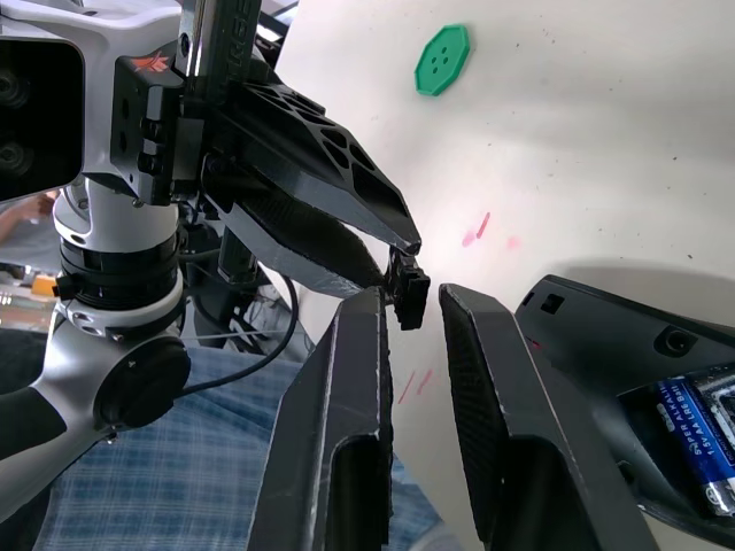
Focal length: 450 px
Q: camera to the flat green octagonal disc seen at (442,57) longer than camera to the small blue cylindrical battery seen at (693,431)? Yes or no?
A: yes
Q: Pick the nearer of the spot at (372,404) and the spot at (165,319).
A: the spot at (372,404)
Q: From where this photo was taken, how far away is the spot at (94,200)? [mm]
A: 217 millimetres
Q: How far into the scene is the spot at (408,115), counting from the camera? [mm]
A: 308 millimetres
